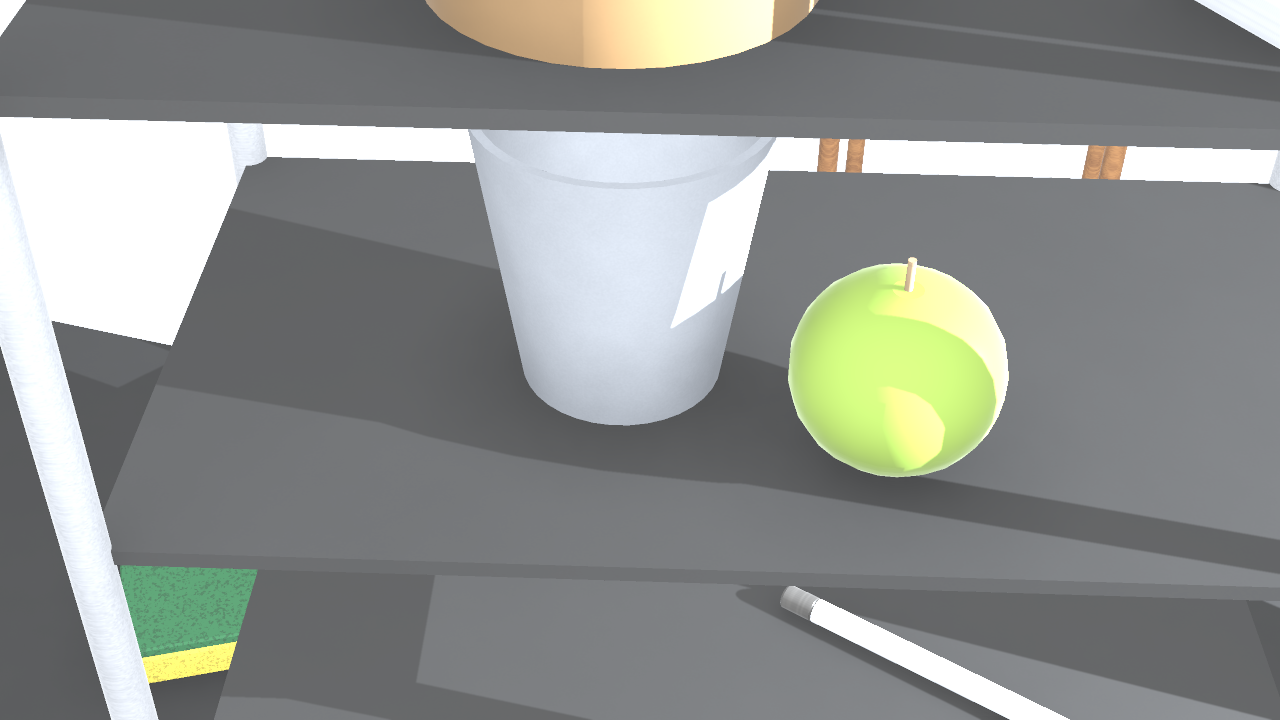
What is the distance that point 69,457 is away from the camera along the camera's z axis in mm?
432

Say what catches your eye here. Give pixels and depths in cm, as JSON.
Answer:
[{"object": "cup", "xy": [621, 261], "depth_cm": 45.5}]

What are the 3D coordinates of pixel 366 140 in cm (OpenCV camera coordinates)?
(-47.4, -38.1, 283.6)

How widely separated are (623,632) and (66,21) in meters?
0.329

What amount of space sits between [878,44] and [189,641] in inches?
20.79

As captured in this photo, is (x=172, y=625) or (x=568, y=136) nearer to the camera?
(x=568, y=136)

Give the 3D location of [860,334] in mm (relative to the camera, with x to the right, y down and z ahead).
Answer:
(61, -7, 455)

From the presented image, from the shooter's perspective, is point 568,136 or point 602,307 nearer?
point 602,307

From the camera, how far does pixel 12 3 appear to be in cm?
322.3

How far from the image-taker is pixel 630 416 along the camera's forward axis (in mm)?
503

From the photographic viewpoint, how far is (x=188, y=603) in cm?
81.0

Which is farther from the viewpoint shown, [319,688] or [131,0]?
[319,688]

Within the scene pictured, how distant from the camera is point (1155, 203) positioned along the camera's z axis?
0.607m

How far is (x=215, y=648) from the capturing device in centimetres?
79.7

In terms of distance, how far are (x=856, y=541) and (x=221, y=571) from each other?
0.455m

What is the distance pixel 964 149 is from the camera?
2836 mm

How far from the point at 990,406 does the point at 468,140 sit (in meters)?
0.281

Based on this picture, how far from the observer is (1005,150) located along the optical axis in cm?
283.5
